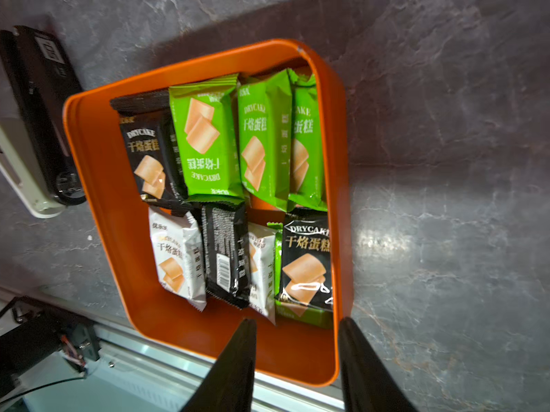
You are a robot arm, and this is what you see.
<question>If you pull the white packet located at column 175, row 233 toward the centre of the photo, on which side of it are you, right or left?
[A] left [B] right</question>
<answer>B</answer>
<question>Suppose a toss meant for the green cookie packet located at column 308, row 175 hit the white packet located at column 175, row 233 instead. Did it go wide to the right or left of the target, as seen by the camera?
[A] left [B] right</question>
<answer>A</answer>
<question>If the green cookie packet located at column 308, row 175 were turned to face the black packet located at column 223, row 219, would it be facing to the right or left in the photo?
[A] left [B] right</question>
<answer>A</answer>
